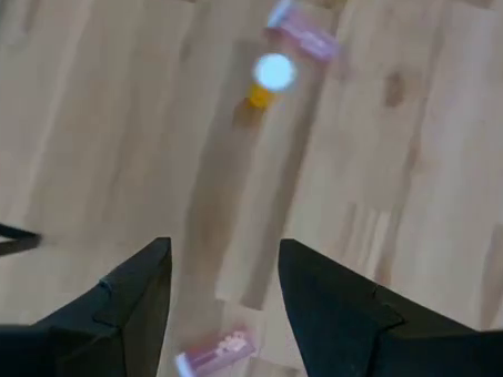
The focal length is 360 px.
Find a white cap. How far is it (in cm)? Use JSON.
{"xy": [274, 70], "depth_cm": 26.4}
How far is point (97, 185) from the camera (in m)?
0.318
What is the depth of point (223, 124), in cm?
32.4
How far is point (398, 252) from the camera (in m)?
0.322
